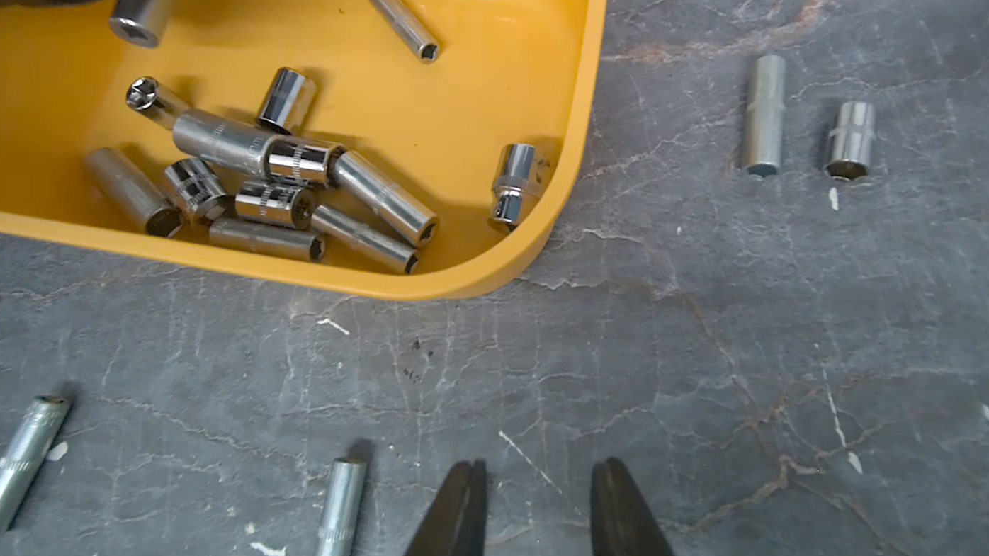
Question: Which way, left or right, should the storage box at pixel 596,9 be dragged across the image to reach the socket at pixel 139,9?
1: left 2: right
Answer: 1

Question: To steer the gripper away from the storage box at pixel 596,9, which vertical direction in the image is correct?
1: up 2: down
Answer: 2

